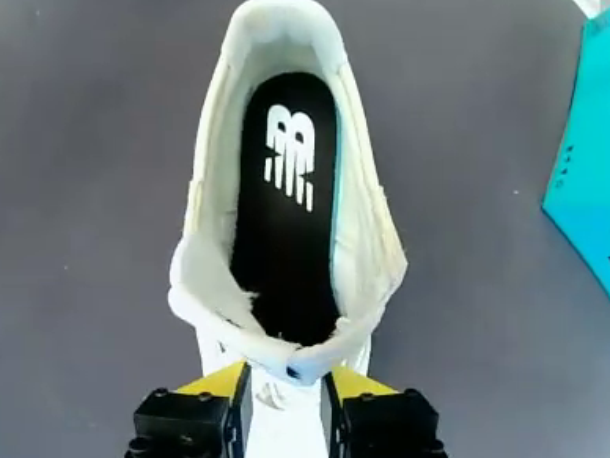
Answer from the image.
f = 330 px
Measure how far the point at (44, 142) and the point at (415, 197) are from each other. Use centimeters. around 30.1 centimeters
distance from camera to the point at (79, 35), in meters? around 0.204 meters
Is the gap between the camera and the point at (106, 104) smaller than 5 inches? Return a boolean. false
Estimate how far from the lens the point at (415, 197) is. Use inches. around 9.2 inches
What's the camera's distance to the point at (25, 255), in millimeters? around 205 millimeters
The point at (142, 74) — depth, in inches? around 8.4 inches
